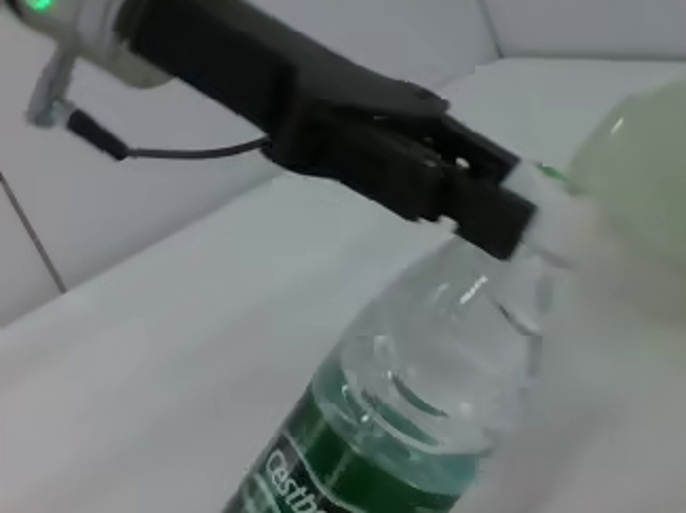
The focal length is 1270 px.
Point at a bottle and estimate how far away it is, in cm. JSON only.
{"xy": [402, 414], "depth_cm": 37.5}
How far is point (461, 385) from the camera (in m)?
0.379
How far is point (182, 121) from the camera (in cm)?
97.8
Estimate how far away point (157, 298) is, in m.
0.846
